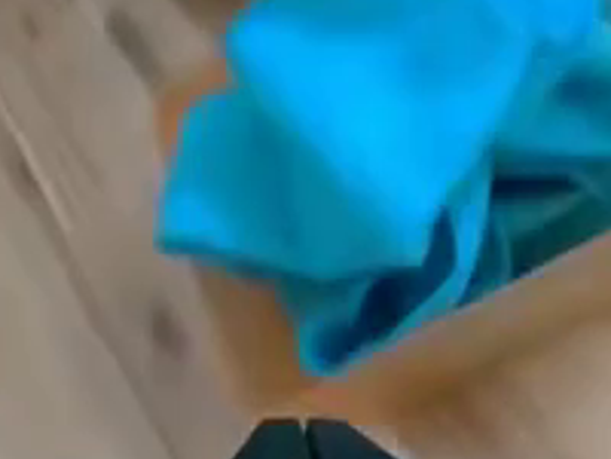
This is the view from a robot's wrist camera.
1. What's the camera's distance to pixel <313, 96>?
~36.4 cm.
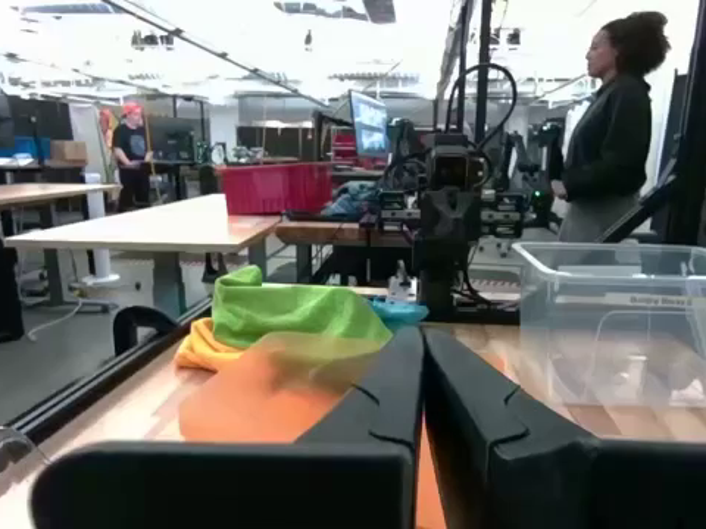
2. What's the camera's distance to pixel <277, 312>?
~62.2 cm.
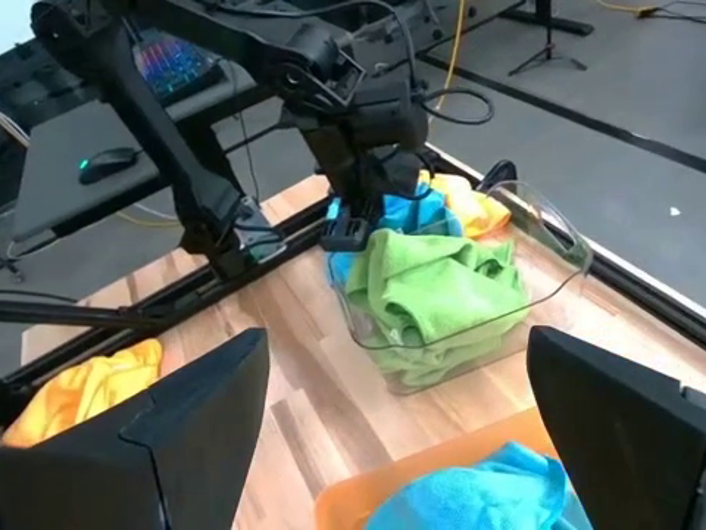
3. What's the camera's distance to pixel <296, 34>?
~46.0 cm.
